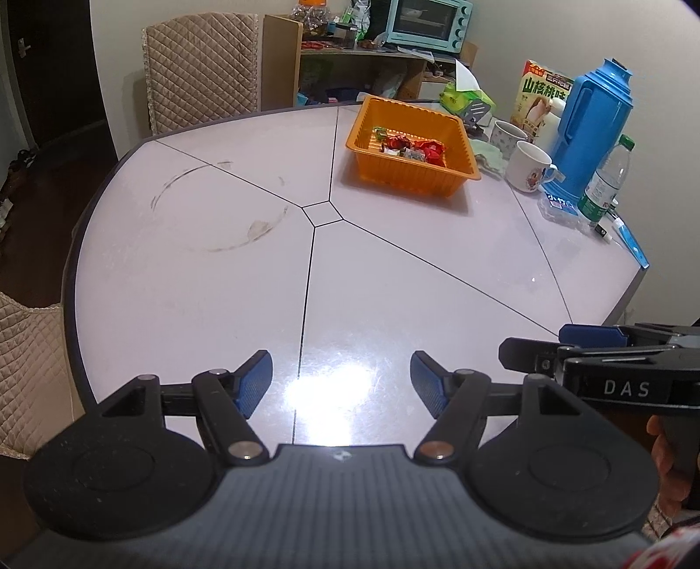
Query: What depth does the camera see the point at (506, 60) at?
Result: 107.5 cm
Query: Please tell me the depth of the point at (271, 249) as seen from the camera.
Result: 40.4 cm
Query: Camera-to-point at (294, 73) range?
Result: 98.3 cm
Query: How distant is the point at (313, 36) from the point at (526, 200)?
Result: 108.1 cm
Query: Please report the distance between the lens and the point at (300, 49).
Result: 92.9 cm
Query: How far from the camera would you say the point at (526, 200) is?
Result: 56.9 cm
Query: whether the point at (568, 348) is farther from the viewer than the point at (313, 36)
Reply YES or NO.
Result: NO
